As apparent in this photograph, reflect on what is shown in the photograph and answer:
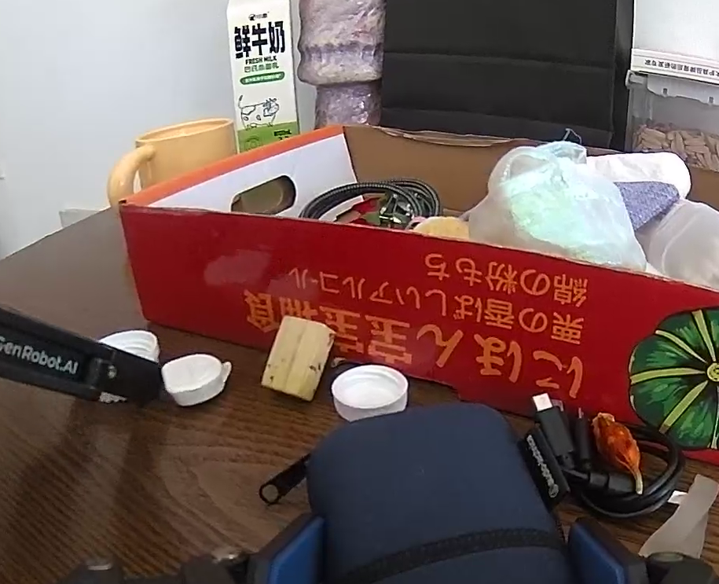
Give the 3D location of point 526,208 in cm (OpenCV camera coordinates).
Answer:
(5.7, -3.0, 19.8)

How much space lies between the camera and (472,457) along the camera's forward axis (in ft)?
0.465

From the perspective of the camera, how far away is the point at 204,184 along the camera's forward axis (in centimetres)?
34.9

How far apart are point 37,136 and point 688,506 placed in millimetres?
1532

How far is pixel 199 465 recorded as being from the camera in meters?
0.210

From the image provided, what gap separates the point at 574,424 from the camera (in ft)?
0.637

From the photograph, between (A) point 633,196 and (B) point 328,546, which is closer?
(B) point 328,546

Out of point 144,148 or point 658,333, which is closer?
point 658,333

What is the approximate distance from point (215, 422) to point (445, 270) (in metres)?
0.112

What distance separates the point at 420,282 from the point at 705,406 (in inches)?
4.51

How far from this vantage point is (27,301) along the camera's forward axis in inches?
15.24

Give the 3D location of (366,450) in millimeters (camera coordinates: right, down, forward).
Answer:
(1, 41, 149)

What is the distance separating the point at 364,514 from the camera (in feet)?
0.426

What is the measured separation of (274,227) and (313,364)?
0.195 feet

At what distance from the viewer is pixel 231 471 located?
206mm

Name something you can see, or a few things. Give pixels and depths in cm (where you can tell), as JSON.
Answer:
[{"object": "red cardboard box", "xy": [448, 327], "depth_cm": 22.2}, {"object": "black paper bag", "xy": [507, 5], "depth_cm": 53.2}, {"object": "black cable", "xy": [608, 483]}, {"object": "dark blue zip pouch", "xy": [440, 516], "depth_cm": 12.4}]

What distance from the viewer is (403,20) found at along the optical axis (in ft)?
1.970

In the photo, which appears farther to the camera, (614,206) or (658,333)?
(614,206)
